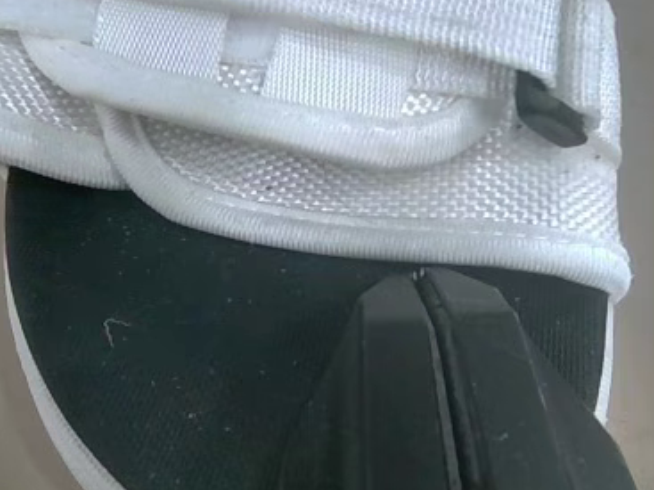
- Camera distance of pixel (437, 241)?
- 10.2 centimeters
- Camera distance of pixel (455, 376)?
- 6.5 centimeters
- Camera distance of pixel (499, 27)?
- 9.2 centimeters
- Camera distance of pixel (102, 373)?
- 9.9 centimeters
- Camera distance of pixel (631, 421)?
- 10.1 centimeters
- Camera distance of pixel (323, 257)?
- 10.7 centimeters
